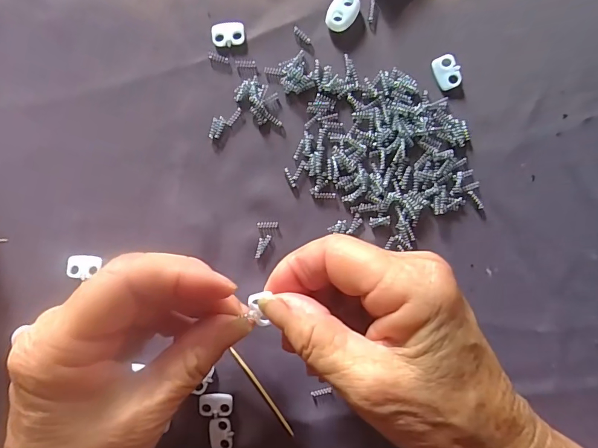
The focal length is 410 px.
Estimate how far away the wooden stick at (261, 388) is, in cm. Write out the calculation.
Edge pixels: (230, 347), (294, 435)
Real size ≈ 6.1 cm
Size in pixels = √((294 - 230)² + (435 - 347)²) = 109 px
Distance from the camera = focal length · real size / size in pixels = 410 · 6.1 / 109 = 22.9 cm
